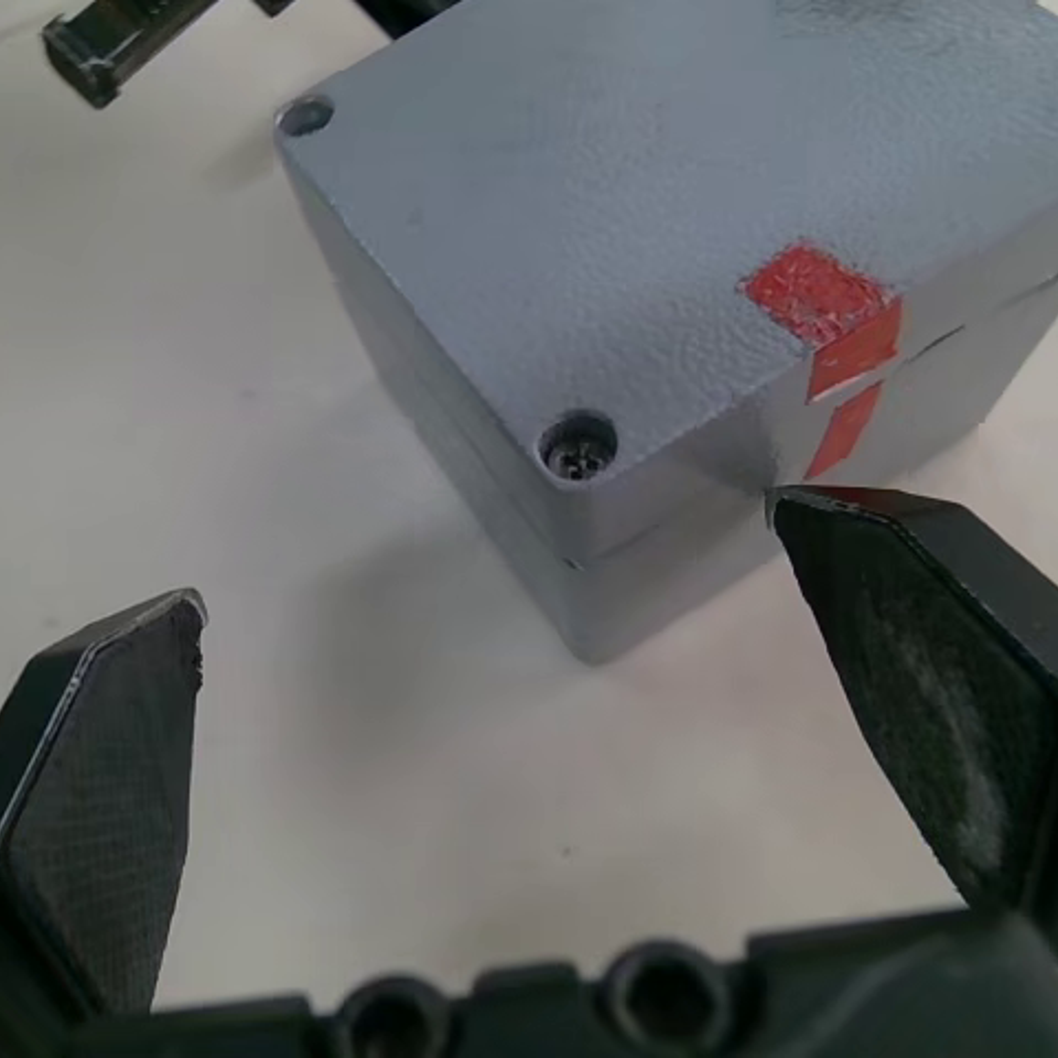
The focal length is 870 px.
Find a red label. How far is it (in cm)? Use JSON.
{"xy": [834, 307], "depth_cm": 8.7}
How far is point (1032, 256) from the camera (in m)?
0.09
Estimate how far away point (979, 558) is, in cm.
7.1
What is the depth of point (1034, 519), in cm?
13.1
